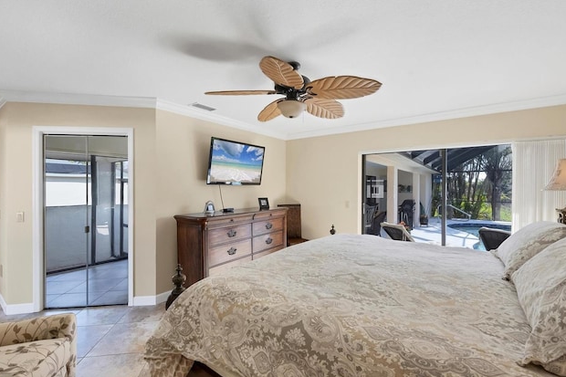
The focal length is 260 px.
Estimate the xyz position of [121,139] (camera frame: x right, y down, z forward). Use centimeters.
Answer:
(-199, -61, 320)

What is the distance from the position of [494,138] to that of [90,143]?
4.99m

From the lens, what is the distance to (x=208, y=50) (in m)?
1.93

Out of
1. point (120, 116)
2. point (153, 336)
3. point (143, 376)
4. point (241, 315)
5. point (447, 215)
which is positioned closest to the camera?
point (241, 315)

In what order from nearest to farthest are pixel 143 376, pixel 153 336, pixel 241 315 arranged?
pixel 241 315
pixel 153 336
pixel 143 376

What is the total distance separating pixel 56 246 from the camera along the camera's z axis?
3.18 metres

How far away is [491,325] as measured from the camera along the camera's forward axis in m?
1.03

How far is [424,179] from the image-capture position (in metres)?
4.35

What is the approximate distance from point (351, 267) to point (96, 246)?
3244 millimetres

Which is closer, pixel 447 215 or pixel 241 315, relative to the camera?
pixel 241 315

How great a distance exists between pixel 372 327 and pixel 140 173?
3015 mm

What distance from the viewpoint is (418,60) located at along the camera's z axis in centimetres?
208

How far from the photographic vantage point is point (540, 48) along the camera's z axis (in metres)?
1.88

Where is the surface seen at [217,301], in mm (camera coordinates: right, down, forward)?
(-346, 600, 1373)

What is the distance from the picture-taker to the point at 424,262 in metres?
1.83

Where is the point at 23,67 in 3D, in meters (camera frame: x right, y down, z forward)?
(-2.21, -1.03, 2.21)

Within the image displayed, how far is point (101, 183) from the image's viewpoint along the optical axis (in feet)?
10.7

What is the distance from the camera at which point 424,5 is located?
1447 mm

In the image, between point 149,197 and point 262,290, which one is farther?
point 149,197

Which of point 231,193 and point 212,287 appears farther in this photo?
point 231,193

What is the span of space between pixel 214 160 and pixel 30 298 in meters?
2.59

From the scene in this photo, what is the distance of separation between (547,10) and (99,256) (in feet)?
15.4

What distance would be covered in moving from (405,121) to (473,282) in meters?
2.88
